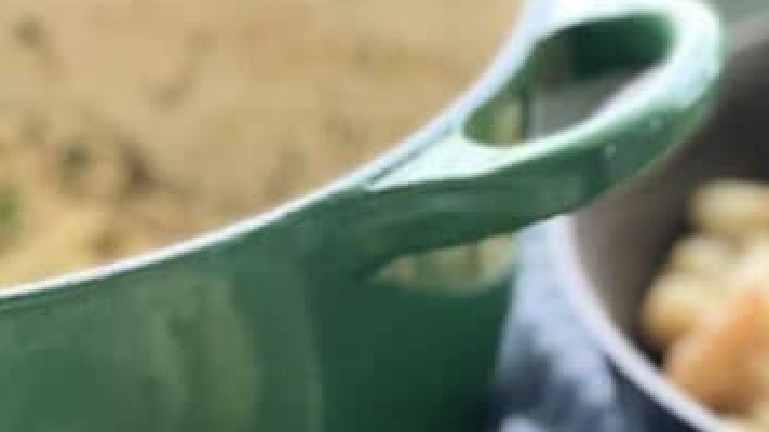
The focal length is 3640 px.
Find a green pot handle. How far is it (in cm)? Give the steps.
Pixel: (571, 152)
Endpoints: (359, 260), (713, 14)
Size in pixels = √((713 − 359)² + (260 − 14)²) = 431 px
Physical size ≈ 8.2 cm
Depth = focal length × physical size / size in pixels = 3640 × 8.2 / 431 = 69.3 cm
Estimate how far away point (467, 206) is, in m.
0.688
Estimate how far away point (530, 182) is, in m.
0.688
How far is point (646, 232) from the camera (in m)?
0.911
